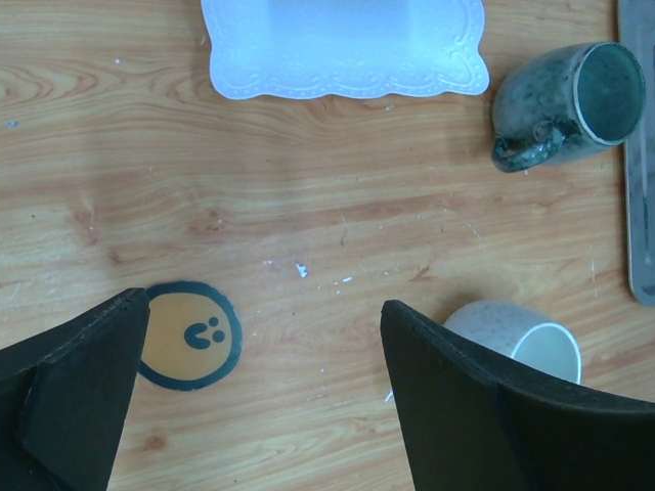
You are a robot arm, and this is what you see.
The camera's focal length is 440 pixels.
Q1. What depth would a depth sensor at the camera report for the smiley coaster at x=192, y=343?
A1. approx. 33.5 cm

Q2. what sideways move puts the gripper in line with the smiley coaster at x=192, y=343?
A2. left by 5.6 cm

